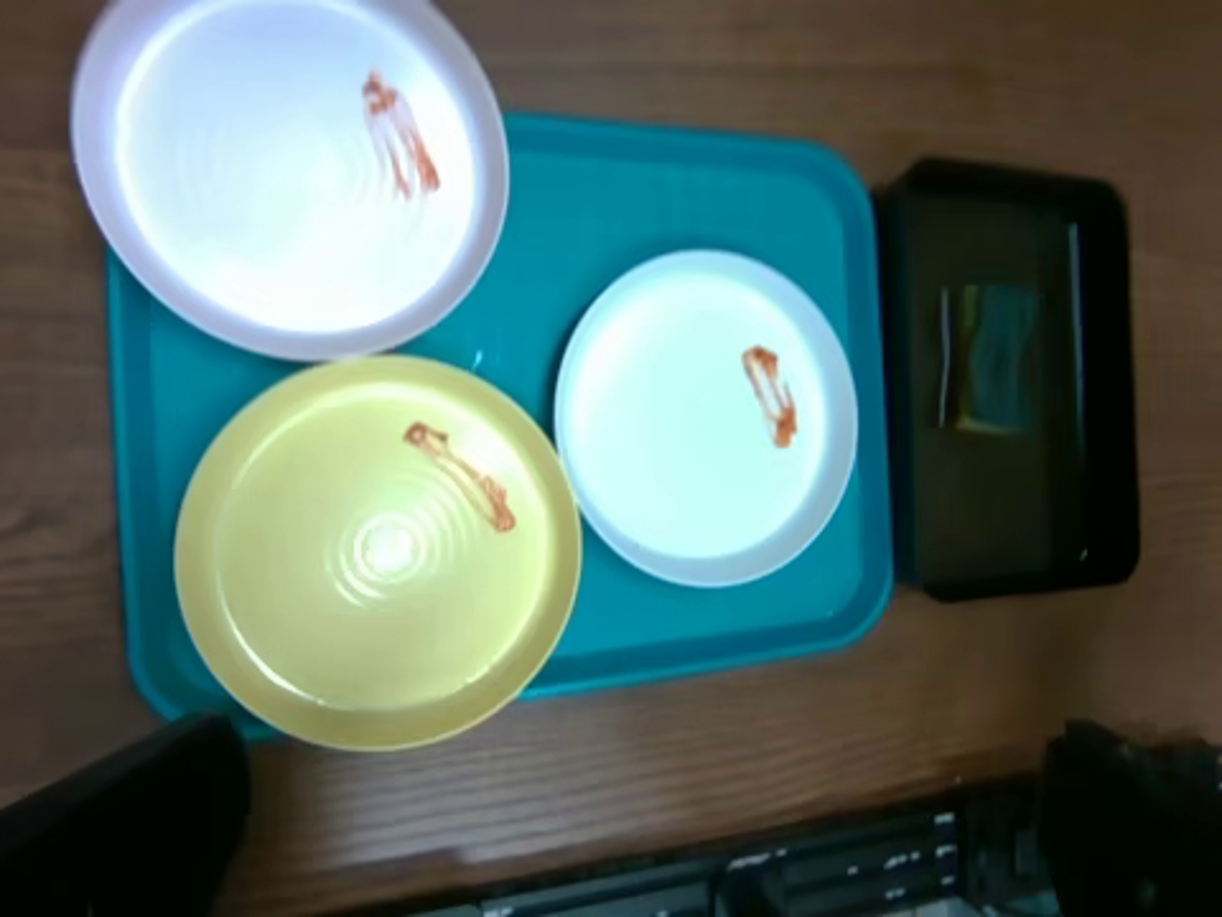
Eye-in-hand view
range to the white plate at (709, 500)	48.2 cm
the yellow-green plate at (380, 531) distance from viewpoint	40.9 cm
width of the yellow-green plate at (380, 531)	18.6 cm
3D dist the yellow-green plate at (380, 531) to the white plate at (709, 500)	18.4 cm
